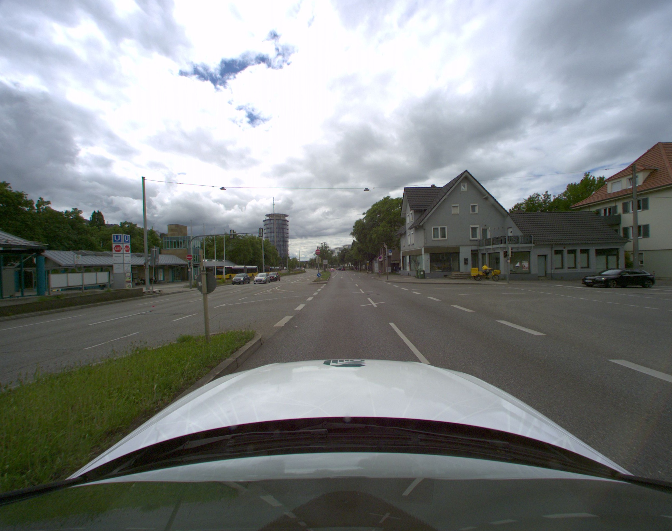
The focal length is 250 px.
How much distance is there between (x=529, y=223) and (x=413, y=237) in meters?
12.3

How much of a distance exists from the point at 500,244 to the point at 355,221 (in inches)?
1047

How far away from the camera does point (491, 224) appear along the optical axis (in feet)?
93.9

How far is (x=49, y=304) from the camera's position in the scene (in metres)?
13.0

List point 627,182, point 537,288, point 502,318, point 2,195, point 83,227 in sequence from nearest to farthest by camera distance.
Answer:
point 502,318 < point 537,288 < point 627,182 < point 2,195 < point 83,227

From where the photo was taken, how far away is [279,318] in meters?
7.79

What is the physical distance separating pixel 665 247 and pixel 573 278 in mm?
10454

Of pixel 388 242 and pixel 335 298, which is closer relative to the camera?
pixel 335 298

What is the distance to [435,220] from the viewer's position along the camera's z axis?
28.6 m

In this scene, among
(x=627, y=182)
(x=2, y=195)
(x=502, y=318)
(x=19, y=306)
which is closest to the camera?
(x=502, y=318)

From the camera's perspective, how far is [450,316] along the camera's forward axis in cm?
764

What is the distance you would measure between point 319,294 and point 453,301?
7.72m

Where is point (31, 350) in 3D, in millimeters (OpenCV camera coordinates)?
(-6681, 1854, 5439)

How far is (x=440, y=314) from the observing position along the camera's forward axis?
807 cm

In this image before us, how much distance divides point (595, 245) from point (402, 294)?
23.7 meters

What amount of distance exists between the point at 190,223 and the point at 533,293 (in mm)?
34109

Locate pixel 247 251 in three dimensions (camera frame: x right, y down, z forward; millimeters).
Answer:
(-27491, -3577, 74562)

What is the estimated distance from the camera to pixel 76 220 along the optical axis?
48448 millimetres

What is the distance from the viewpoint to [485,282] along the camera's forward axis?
2203 centimetres

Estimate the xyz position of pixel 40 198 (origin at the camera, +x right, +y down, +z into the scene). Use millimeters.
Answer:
(-50209, -10761, 42100)

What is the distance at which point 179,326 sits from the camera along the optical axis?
283 inches

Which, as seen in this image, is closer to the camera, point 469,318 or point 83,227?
point 469,318

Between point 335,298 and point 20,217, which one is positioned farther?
point 20,217
